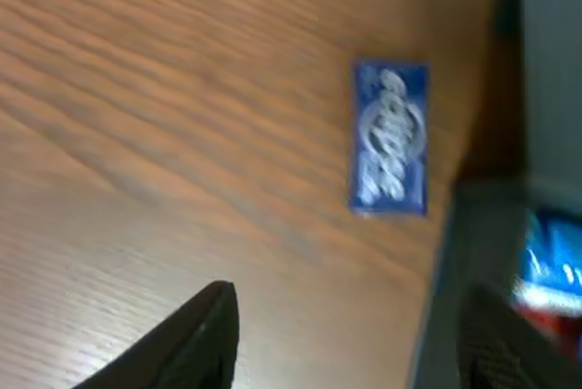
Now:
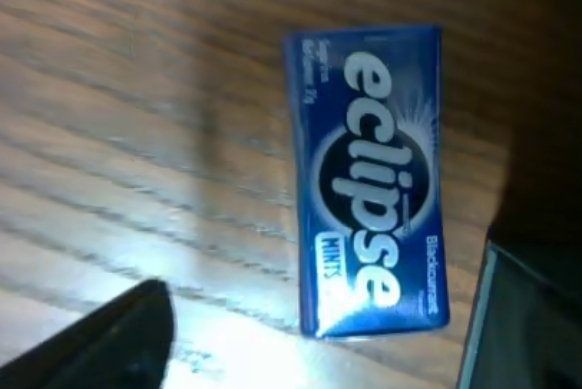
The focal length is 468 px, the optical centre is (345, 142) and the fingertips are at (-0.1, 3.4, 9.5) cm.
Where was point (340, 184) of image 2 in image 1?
[377, 131]
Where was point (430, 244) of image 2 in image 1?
[420, 166]
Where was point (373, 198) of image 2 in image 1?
[393, 140]
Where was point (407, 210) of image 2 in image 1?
[409, 147]
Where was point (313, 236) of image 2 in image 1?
[359, 152]
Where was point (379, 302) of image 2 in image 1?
[393, 195]
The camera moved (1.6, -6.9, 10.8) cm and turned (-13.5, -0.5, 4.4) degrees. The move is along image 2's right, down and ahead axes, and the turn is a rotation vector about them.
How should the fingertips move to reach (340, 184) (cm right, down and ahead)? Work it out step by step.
In image 1: (377, 131)
Lens distortion: small
With the camera's turn undone = (377, 131) rotated by (13.5, 0.5, -4.4) degrees = (377, 15)
Parallax in y = 15 − 184 = -169 px
Pixels from centre = 15 − 142 = -127 px
Depth = (focal length × move down − pixels from centre × move ahead) ÷ parallax = (468 × (-6.9) − (-127) × 10.8) ÷ (-169) = (-3229.2 − (-1371.6)) ÷ (-169) = -1857.6 ÷ (-169) = 11.0 cm
Right of the camera = (x − centre x) × depth ÷ focal length = (340 − 345) × 11.0 ÷ 468 = -0.1 cm
Down from the camera = (y − centre y) × depth ÷ focal length = (184 − 142) × 11.0 ÷ 468 = 1.0 cm
Offset = (right, down, depth) − fingertips = (-0.1, 1.0, 11.0) − (-0.1, 3.4, 9.5) = (0.0, -2.4, 1.5) cm
Between the fingers? no
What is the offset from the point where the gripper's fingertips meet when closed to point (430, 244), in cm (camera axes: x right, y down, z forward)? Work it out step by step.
In image 1: (420, 166)
Lens distortion: small
With the camera's turn undone = (420, 166) rotated by (13.5, 0.5, -4.4) degrees = (423, 49)
Parallax in y = 49 − 244 = -195 px
Pixels from centre = 49 − 142 = -93 px
Depth = (focal length × move down − pixels from centre × move ahead) ÷ parallax = (468 × (-6.9) − (-93) × 10.8) ÷ (-195) = (-3229.2 − (-1004.4)) ÷ (-195) = -2224.8 ÷ (-195) = 11.4 cm
Right of the camera = (x − centre x) × depth ÷ focal length = (430 − 345) × 11.4 ÷ 468 = 2.1 cm
Down from the camera = (y − centre y) × depth ÷ focal length = (244 − 142) × 11.4 ÷ 468 = 2.5 cm
Offset = (right, down, depth) − fingertips = (2.1, 2.5, 11.4) − (-0.1, 3.4, 9.5) = (2.2, -0.9, 1.9) cm
Between the fingers? no
